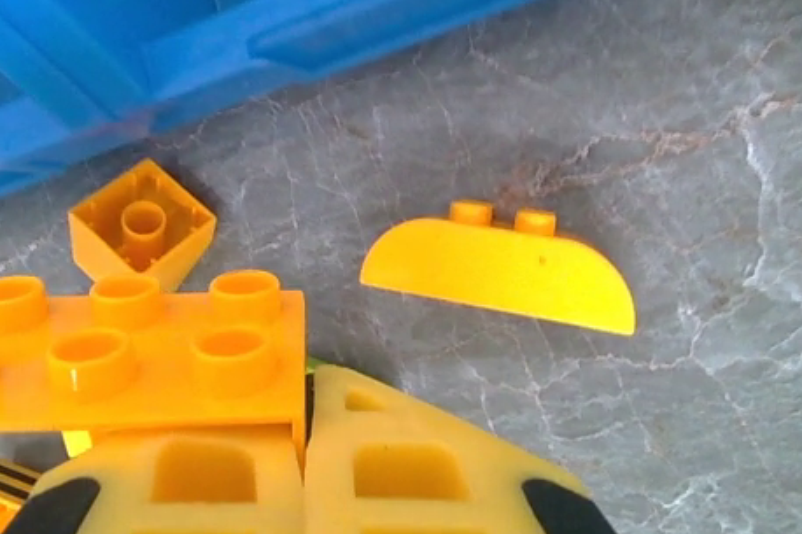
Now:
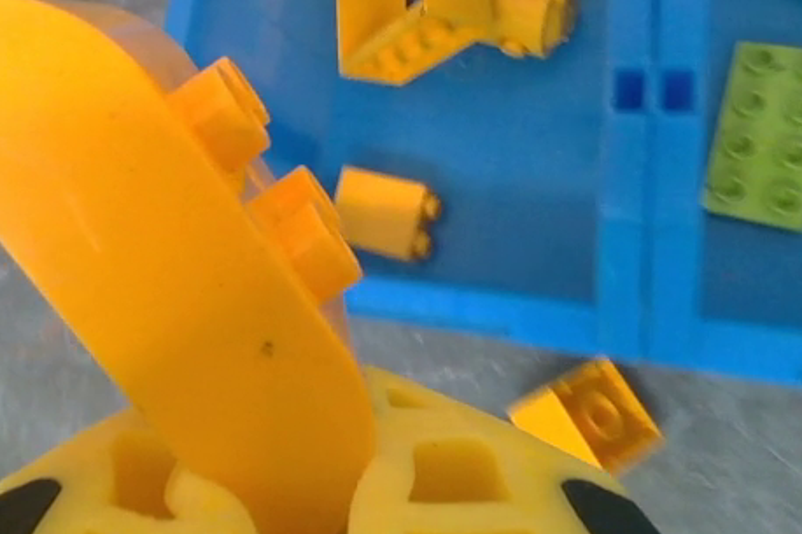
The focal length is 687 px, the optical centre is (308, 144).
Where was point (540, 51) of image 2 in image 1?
out of view
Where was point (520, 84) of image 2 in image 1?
out of view
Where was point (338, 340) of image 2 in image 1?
moved
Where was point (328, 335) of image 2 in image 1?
moved
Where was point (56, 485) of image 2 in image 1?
on the gripper
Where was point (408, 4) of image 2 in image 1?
out of view
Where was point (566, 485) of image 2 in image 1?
on the gripper
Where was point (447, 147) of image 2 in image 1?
out of view
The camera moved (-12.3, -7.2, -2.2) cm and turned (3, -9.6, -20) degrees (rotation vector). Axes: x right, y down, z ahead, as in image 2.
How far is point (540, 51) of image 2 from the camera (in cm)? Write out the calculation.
Match in image 1: out of view, so can't triangulate
Depth by eye: about 26.7 cm
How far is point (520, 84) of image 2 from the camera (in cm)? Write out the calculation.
Match in image 1: out of view, so can't triangulate
Depth by eye: about 28.7 cm
